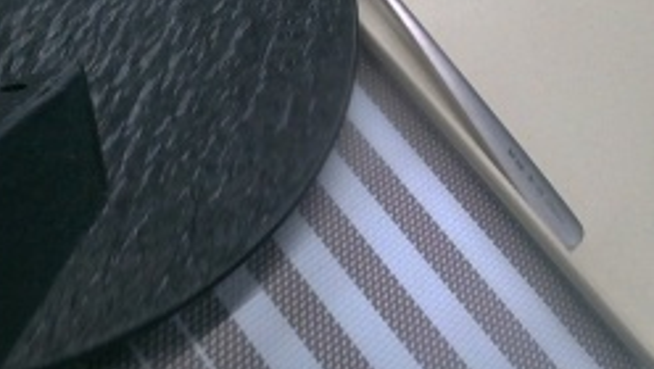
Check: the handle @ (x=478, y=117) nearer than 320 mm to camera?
yes

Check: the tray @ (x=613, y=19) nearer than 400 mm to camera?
yes

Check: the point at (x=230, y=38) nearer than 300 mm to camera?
yes

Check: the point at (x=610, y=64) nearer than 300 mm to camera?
yes

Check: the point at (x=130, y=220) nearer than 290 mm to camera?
yes

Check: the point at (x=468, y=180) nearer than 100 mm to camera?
no

